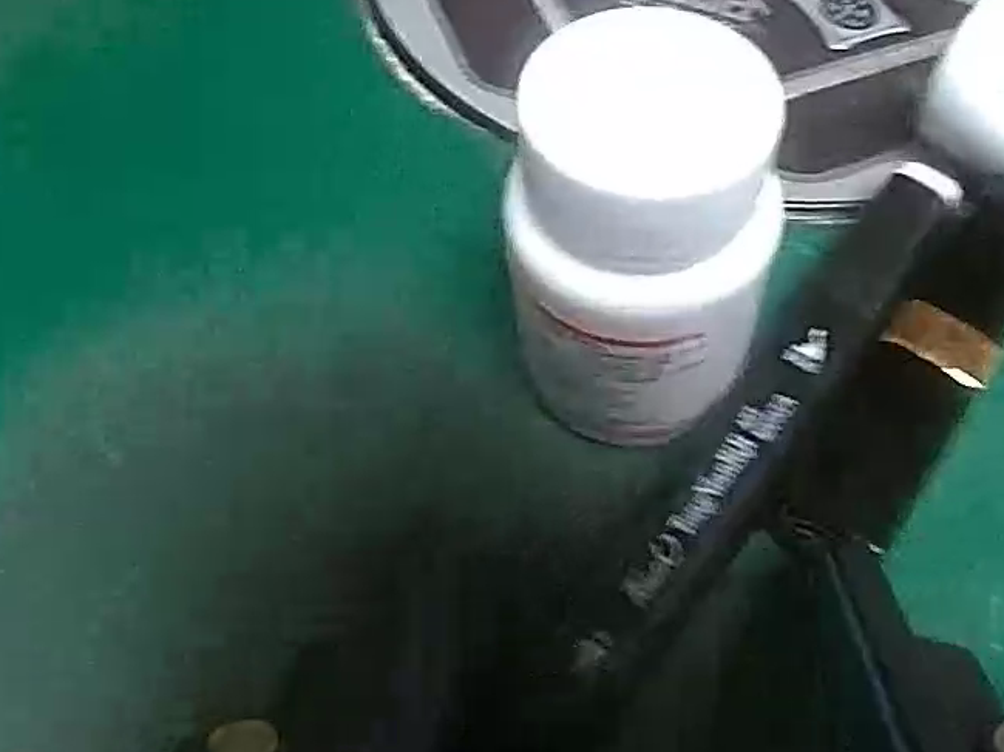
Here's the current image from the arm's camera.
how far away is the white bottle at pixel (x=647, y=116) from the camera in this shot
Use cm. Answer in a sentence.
The white bottle at pixel (x=647, y=116) sits 9.4 centimeters from the camera.

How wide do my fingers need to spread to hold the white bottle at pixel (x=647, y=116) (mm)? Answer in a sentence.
Measured across, the white bottle at pixel (x=647, y=116) comes to 31 millimeters.

